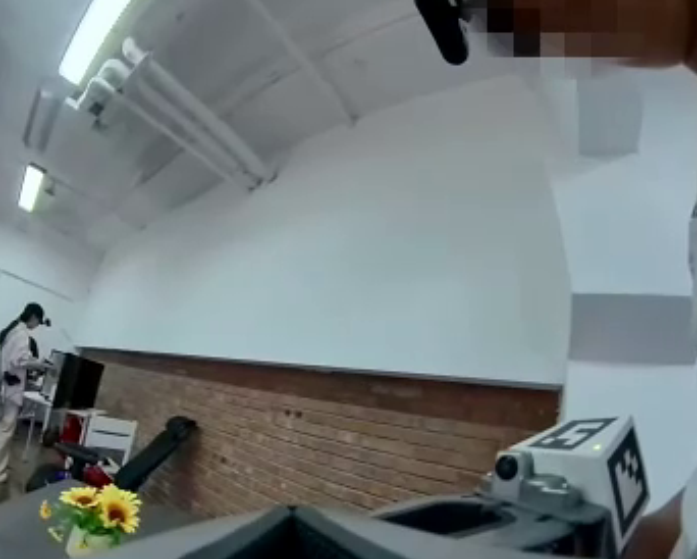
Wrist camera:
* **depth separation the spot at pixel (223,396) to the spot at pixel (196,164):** 0.90 m.
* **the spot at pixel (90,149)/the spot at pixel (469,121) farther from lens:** The spot at pixel (90,149).
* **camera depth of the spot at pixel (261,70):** 1.86 m.
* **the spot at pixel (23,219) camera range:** 3.13 m.
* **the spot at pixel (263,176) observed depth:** 2.24 m.
